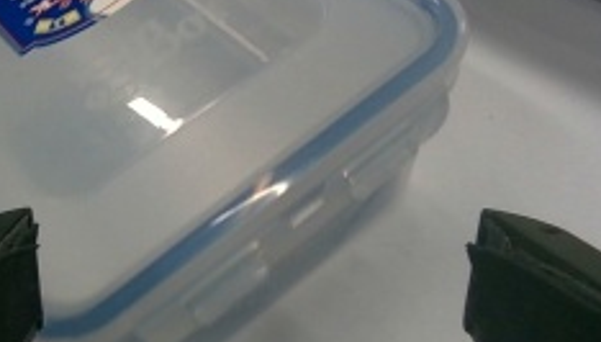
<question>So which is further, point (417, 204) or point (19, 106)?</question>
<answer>point (417, 204)</answer>
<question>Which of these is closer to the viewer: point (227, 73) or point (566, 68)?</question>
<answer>point (227, 73)</answer>
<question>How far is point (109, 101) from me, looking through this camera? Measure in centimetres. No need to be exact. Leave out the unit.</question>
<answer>13</answer>
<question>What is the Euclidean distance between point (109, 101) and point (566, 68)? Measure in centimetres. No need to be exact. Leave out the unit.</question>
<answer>16</answer>
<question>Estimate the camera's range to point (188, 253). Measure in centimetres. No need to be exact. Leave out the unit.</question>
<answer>11</answer>
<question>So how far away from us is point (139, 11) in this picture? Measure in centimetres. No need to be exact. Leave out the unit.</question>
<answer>14</answer>
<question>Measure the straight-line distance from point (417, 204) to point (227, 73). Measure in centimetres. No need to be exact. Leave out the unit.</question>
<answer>8</answer>
